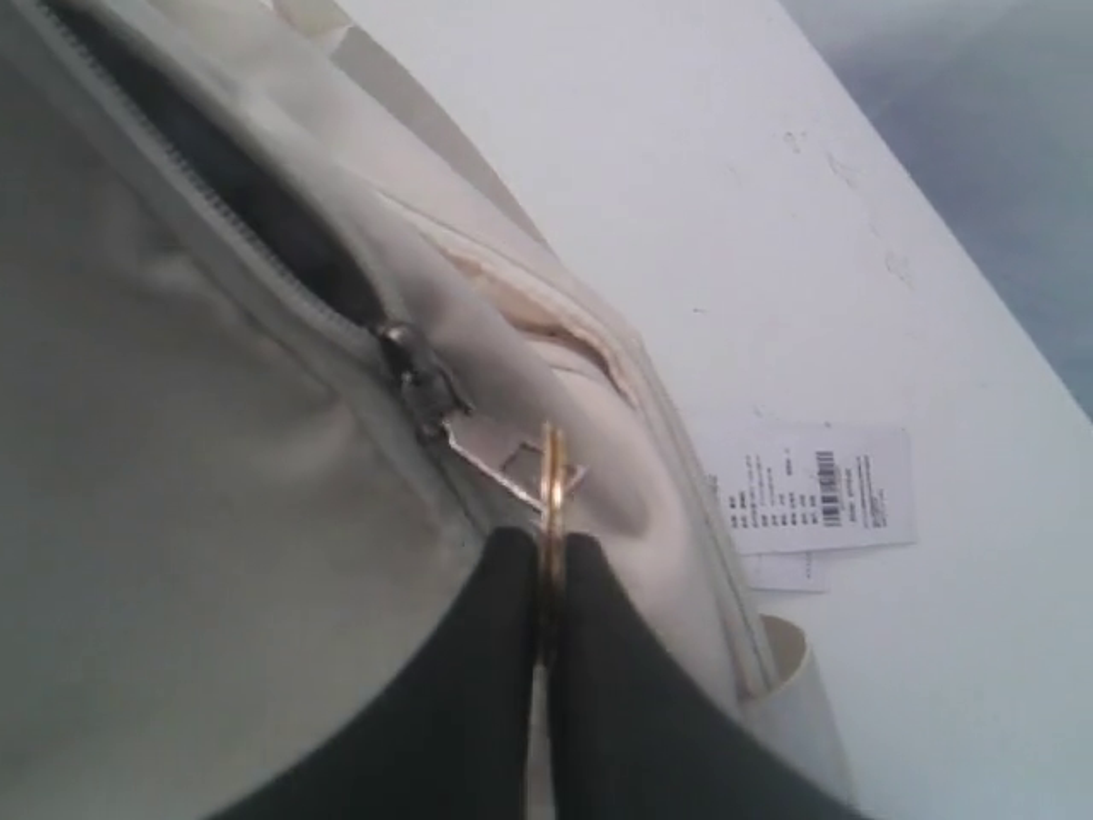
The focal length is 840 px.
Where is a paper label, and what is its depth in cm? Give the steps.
Pixel: (803, 487)
Edges: (805, 425), (813, 551)
Apparent size = √((813 − 805)² + (551 − 425)²) = 126 px
Real size ≈ 4.9 cm
Distance = focal length × real size / apparent size = 840 × 4.9 / 126 = 32.7 cm
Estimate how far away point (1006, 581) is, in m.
0.35
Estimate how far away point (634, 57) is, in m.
0.34
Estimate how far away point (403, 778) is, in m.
0.06
